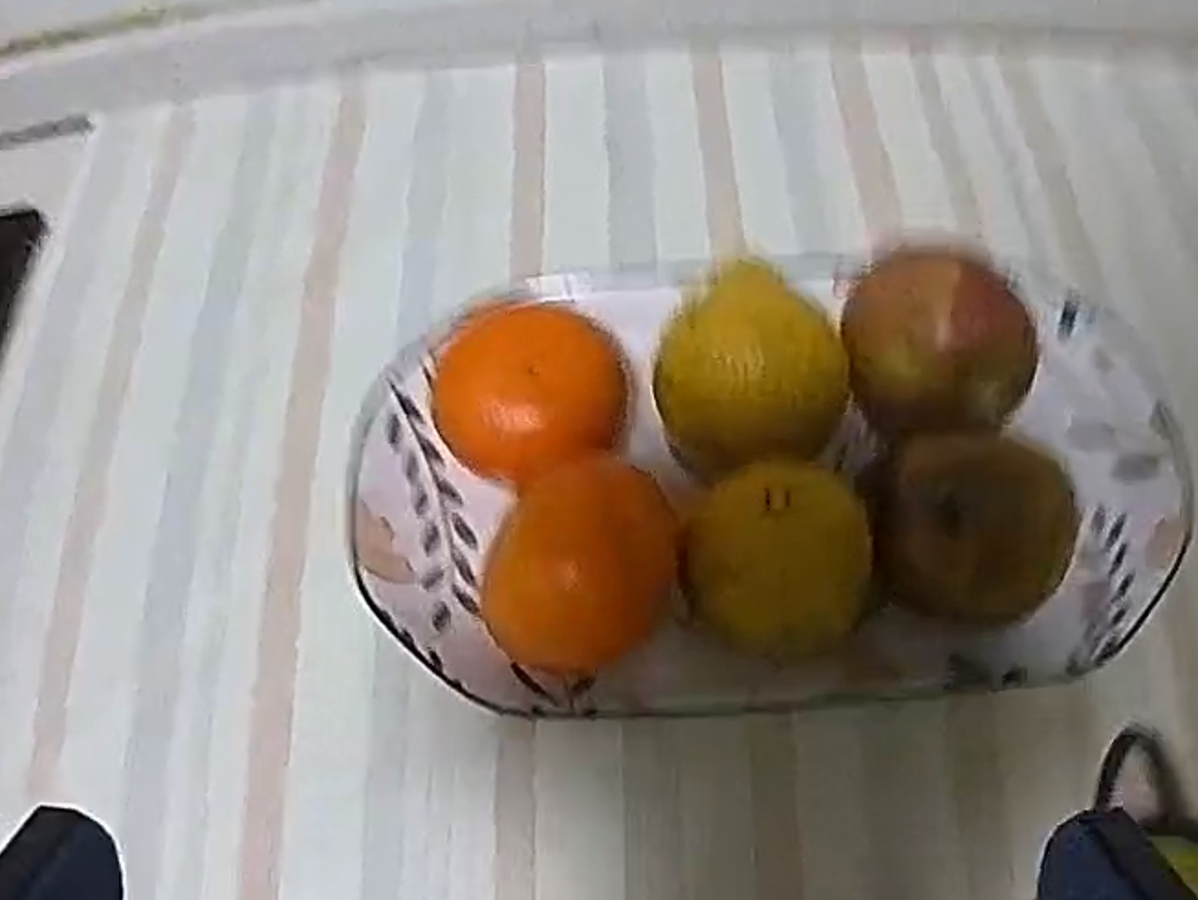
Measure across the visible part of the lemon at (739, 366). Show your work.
Actual size ≈ 6.1 cm
Edge pixels: (652, 384), (842, 346)
Size in pixels = √((842 - 652)² + (384 - 346)²) = 194 px
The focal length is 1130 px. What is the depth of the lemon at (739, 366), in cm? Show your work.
Depth = focal length × actual size / size in pixels = 1130 × 6.1 / 194 = 35.5 cm
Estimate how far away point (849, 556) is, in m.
0.311
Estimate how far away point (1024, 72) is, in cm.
47.7
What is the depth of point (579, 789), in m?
0.343
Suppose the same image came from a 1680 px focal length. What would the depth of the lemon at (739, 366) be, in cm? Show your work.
Depth = focal length × actual size / size in pixels = 1680 × 6.1 / 194 = 52.8 cm
